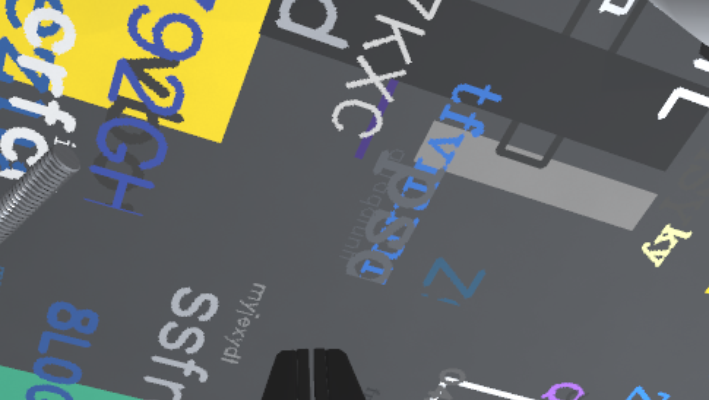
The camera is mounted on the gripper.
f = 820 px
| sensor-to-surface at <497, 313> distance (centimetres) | 34 |
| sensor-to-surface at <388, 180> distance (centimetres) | 30 |
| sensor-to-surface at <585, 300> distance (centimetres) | 34 |
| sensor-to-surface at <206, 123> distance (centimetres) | 28 |
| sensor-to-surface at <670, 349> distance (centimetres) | 35 |
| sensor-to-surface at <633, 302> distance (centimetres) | 34 |
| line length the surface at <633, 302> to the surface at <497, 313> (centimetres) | 5 |
